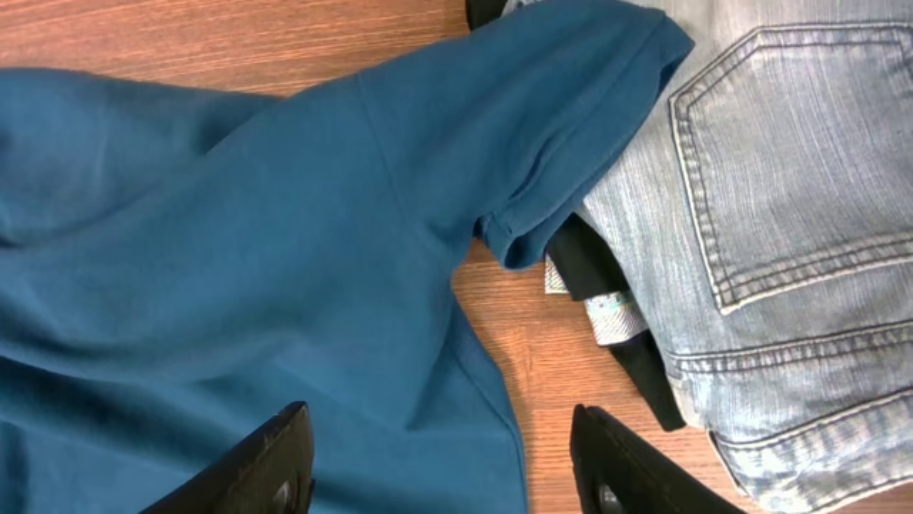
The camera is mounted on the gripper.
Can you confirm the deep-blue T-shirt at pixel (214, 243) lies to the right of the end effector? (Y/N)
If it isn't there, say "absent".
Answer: N
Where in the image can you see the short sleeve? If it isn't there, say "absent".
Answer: (572, 99)
